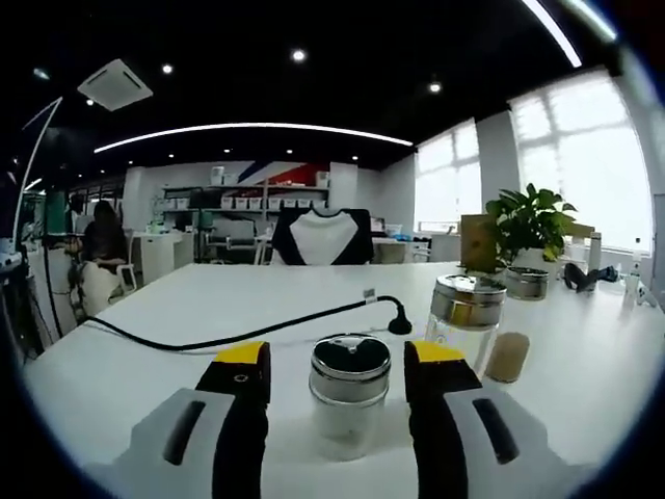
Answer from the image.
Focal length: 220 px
The spot at pixel [482, 272] is how far from the camera in m? Approx. 0.8m.
Is the spot at pixel [176, 261] out past 3.8m from the camera? Yes or no? No.
Under 0.2m from the camera, the spot at pixel [289, 355]? Yes or no? No.
